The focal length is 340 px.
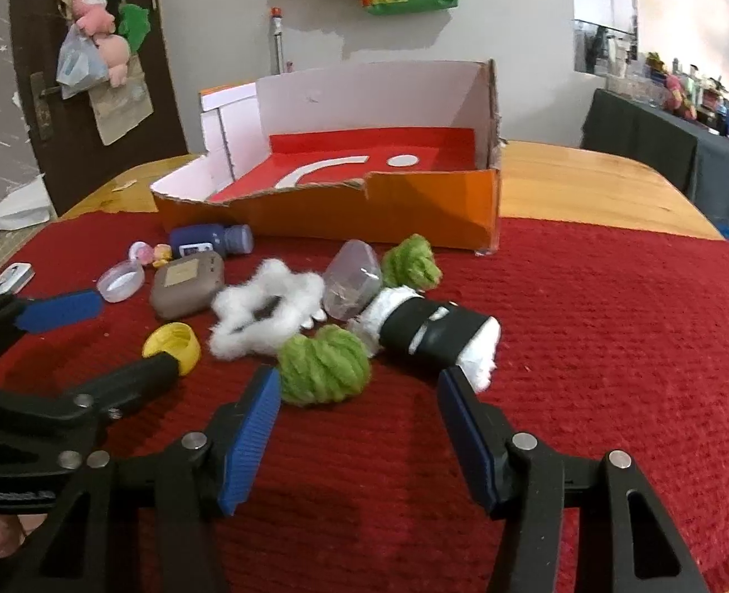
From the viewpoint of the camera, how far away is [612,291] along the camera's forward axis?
16.6cm

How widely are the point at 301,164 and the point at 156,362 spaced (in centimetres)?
30.4

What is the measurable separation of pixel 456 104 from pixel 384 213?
0.680 ft

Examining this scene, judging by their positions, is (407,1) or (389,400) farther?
(407,1)

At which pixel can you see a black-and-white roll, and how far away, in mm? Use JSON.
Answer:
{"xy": [432, 336], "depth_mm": 134}

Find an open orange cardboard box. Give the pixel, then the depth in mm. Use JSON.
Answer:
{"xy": [416, 213], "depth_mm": 191}

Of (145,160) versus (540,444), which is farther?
(145,160)

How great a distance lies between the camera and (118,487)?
52 mm

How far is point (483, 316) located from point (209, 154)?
0.300 m

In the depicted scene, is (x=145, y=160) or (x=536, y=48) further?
(x=145, y=160)

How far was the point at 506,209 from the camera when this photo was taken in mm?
259

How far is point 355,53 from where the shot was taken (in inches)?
42.29

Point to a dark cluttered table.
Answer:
(694, 141)

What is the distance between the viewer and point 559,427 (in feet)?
0.370

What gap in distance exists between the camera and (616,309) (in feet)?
0.506

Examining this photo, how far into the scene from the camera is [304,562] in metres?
0.086

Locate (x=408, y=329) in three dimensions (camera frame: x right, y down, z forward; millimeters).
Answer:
(18, 13, 139)

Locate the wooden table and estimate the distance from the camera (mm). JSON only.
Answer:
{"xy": [583, 180], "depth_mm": 304}

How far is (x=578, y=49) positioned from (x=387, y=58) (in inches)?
29.76

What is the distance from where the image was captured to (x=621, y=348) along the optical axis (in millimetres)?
135

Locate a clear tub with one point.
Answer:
(353, 278)

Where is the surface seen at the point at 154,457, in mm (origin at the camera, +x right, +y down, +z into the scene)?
(-49, 38, 63)
